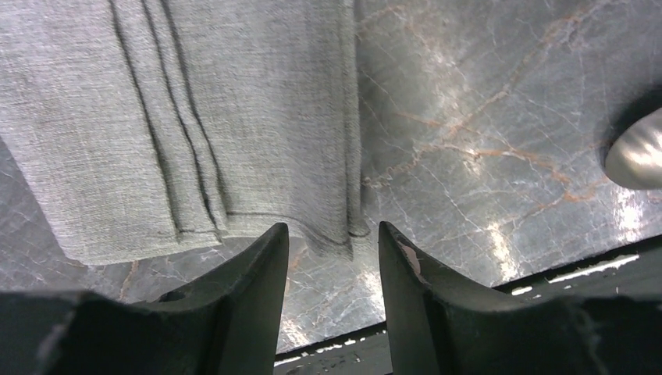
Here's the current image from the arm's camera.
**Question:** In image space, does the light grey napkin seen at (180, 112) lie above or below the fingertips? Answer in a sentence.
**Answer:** The light grey napkin seen at (180, 112) appears above the fingertips in the frame.

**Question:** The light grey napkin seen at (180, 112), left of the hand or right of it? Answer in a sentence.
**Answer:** To center on the light grey napkin seen at (180, 112), the arm must translate left.

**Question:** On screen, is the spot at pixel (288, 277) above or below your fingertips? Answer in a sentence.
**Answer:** In the frame, the spot at pixel (288, 277) is below the fingertips.

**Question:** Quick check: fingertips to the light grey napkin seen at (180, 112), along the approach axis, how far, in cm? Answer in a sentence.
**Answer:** Along where the gripper points, the separation between its tips and the light grey napkin seen at (180, 112) is 3.9cm.

